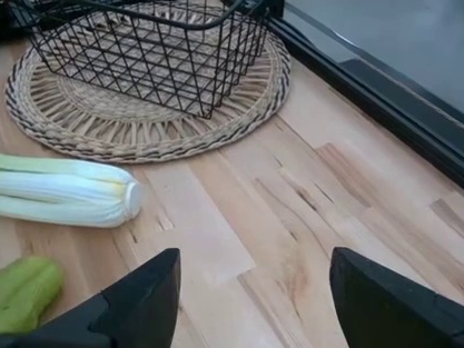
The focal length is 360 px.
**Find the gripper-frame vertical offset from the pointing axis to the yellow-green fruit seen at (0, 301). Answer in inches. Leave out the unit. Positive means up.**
-3.5

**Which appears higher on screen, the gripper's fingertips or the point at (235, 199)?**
the point at (235, 199)

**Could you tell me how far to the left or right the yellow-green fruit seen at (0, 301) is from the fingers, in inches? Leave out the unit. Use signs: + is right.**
-6.2

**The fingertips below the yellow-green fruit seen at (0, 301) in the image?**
no

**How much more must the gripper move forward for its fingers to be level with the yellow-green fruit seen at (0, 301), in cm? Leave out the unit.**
10.0

